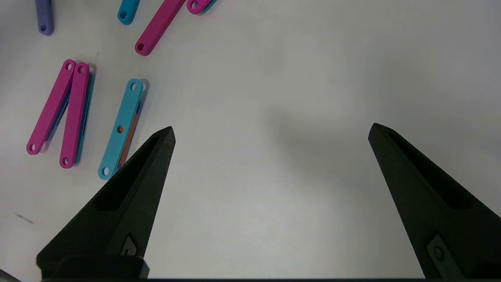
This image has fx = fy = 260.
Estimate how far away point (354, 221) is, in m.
0.227
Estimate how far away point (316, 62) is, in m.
0.248
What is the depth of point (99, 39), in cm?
31.8
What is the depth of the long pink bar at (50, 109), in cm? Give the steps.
Real size: about 13.0 cm
Edges: (31, 154), (73, 60)
Apparent size = sqrt((73 - 31)^2 + (154 - 60)^2) = 103 px
Depth = focal length * real size / apparent size = 260 * 13.0 / 103 = 32.8 cm
